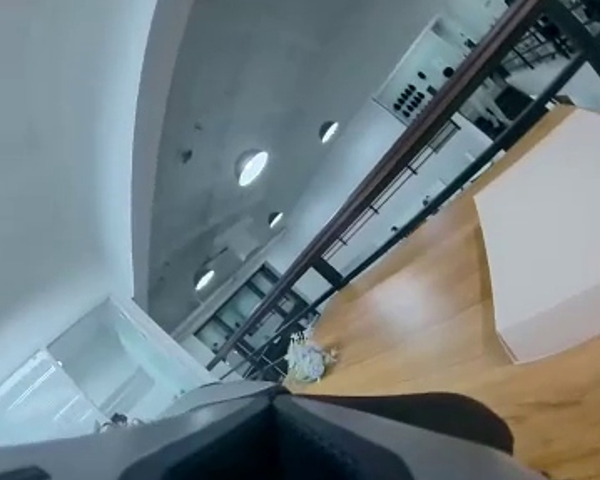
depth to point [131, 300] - 2.3m
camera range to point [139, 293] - 2.5m
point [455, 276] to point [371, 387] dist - 0.2m
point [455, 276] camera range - 0.4m
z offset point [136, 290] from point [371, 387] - 2.0m
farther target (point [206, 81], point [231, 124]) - point [231, 124]
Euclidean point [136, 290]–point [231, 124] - 2.7m
